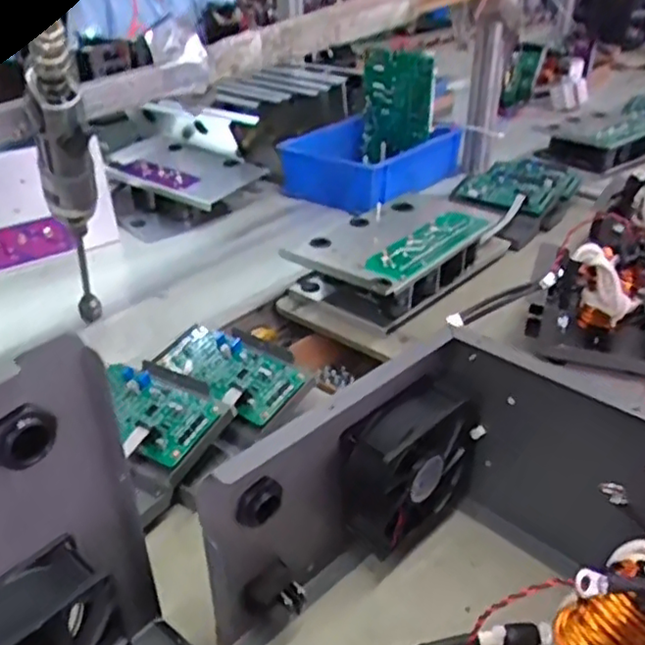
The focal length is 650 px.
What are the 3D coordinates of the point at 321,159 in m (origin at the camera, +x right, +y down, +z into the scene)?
(-0.002, -0.249, 0.987)

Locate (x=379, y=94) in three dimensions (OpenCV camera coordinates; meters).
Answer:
(0.098, -0.388, 1.100)

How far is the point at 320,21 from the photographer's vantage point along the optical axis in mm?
666

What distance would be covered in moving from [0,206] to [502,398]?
68.6 centimetres

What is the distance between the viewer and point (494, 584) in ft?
1.445

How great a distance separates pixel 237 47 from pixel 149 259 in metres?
0.448

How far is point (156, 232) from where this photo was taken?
1.035m

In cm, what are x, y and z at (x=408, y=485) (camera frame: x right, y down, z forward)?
(5.6, 10.7, 42.4)

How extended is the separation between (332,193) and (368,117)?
0.770 ft

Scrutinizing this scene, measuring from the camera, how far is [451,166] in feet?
3.816

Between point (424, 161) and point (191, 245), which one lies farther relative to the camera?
point (424, 161)

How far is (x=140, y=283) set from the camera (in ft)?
3.217

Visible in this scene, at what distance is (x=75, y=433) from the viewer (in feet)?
1.033

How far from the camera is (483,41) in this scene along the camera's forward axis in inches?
41.00

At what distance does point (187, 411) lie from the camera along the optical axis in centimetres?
52.5

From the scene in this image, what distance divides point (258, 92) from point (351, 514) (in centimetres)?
88.2

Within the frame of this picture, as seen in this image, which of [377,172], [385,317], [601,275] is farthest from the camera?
[377,172]

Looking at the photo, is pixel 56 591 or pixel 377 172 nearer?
pixel 56 591

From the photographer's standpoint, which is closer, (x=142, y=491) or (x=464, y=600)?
(x=464, y=600)

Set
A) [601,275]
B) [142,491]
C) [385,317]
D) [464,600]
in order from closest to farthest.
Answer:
[464,600], [142,491], [601,275], [385,317]

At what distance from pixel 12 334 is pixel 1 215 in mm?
174

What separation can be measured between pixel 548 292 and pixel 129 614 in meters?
0.501

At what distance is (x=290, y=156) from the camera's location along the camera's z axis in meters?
1.026
